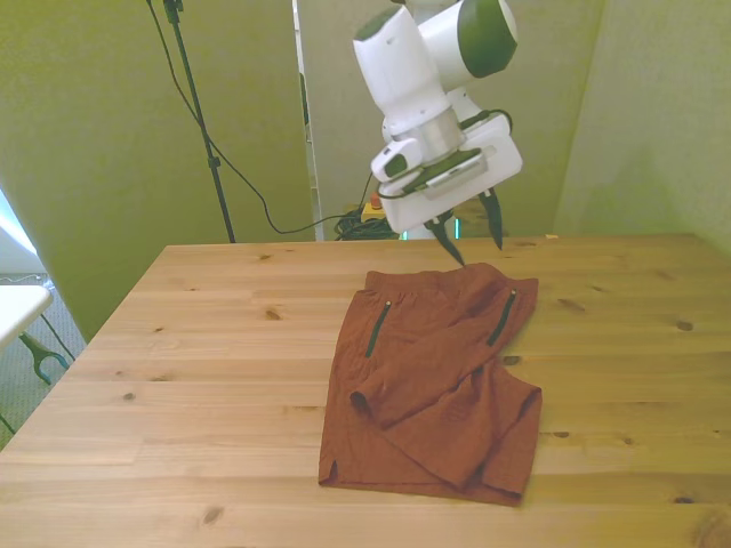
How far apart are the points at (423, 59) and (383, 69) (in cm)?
4.8
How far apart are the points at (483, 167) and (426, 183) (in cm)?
7.9
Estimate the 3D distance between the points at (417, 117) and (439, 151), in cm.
5.0
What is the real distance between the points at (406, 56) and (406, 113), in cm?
6.3
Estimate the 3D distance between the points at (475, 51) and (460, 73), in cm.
3.5
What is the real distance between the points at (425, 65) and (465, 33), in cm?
7.0
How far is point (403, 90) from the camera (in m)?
0.54
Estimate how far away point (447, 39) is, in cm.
56.3
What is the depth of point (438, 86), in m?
0.55
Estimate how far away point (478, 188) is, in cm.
61.9
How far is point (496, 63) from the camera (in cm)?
56.2
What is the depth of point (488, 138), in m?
0.59
